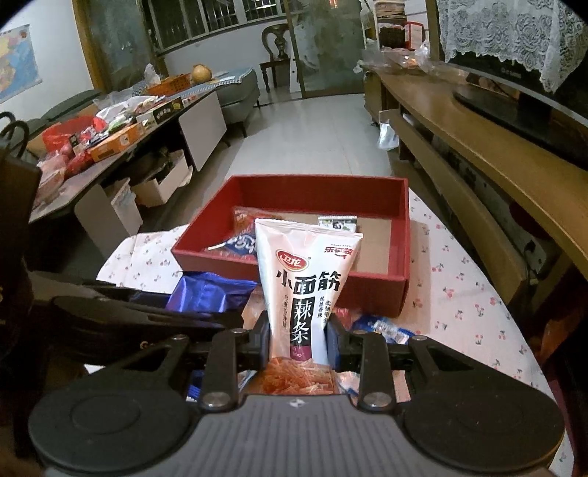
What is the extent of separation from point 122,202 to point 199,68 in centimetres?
141.5

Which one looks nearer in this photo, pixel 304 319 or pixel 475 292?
pixel 304 319

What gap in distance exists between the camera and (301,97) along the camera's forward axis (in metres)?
2.296

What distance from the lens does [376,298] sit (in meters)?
0.267

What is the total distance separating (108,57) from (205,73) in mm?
1790

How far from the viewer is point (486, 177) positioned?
0.357 meters

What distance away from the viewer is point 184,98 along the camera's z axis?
105.2cm

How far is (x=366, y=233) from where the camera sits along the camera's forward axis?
383 mm

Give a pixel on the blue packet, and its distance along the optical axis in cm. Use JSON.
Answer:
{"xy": [210, 293], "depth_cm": 20.2}

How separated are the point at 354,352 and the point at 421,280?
0.850 feet

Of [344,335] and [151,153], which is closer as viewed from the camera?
[344,335]

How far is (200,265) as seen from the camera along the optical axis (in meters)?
0.321

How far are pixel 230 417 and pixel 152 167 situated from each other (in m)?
1.096

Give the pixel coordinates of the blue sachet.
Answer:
(382, 326)

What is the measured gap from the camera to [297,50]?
2.074 m

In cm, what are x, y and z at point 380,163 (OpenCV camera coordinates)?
(36.9, -40.2, 110.3)

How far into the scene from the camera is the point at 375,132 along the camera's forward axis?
4.563ft

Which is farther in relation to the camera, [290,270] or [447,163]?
[447,163]

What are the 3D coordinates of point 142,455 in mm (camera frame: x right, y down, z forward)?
(-28, 37, 34)
